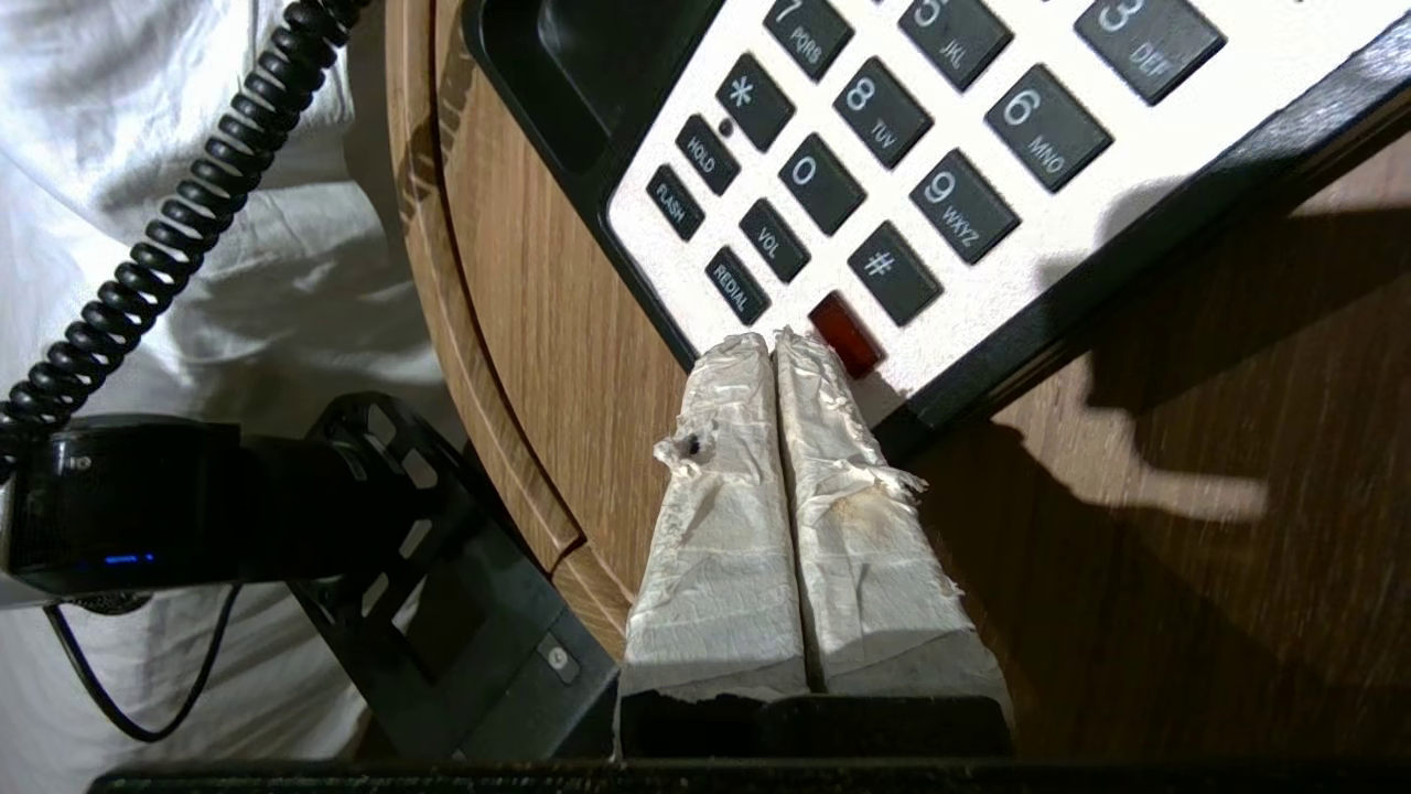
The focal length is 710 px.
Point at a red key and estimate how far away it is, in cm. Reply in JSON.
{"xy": [847, 334], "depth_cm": 12.2}
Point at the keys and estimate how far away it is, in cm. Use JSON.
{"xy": [937, 197], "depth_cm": 10.7}
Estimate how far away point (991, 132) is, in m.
0.101
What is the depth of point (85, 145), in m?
0.347
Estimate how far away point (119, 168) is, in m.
0.356
